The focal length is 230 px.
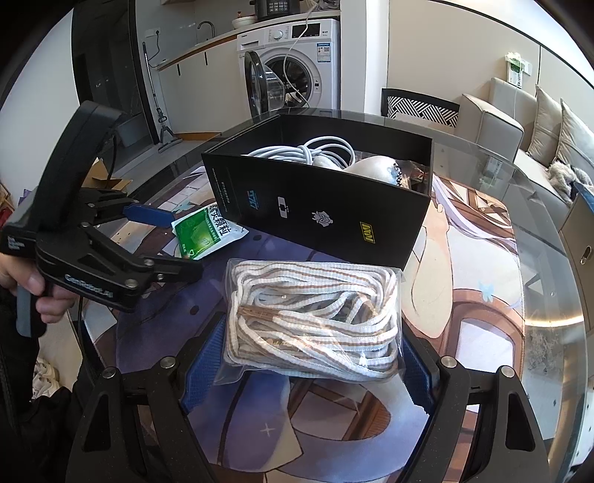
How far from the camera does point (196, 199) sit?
0.248 meters

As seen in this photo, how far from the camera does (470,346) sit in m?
0.119

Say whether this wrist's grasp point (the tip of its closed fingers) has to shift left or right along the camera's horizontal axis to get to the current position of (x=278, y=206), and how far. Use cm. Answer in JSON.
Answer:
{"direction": "left", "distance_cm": 2.3}

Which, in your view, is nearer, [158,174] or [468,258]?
[468,258]

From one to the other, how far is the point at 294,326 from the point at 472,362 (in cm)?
12.4

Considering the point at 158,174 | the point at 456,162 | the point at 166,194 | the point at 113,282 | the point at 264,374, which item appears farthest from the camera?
the point at 456,162

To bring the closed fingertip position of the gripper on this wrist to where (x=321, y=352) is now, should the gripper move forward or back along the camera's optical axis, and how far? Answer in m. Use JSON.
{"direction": "back", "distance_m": 0.041}

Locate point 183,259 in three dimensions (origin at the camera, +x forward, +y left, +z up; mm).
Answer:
(148, 90, -1)

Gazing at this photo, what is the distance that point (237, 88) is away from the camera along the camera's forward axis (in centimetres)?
118.2

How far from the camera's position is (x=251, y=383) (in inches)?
4.59

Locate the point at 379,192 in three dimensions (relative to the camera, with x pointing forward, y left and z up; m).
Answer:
(0.119, -0.040, 0.036)

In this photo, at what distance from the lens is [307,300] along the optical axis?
109 millimetres

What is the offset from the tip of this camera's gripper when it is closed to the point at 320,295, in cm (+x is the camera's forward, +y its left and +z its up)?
(-2.0, -0.5, 1.8)

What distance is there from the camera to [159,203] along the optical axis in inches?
9.96

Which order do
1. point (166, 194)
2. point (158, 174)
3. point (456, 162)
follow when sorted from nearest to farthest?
point (166, 194)
point (158, 174)
point (456, 162)

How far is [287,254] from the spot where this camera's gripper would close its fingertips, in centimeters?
6.7

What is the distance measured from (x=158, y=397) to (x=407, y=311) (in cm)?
14.8

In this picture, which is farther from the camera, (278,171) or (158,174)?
(158,174)

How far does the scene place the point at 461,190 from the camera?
0.240 m

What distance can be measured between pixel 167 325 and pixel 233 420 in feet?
0.281

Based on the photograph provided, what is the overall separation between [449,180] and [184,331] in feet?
1.127

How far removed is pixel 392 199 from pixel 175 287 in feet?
0.569

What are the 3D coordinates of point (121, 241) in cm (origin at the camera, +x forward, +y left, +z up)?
(20.9, 22.8, 2.0)

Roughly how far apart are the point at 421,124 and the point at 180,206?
5.239 feet

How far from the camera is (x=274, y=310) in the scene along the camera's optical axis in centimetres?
10.5

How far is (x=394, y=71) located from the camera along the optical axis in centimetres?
105.5

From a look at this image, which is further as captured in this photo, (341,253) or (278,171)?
(341,253)
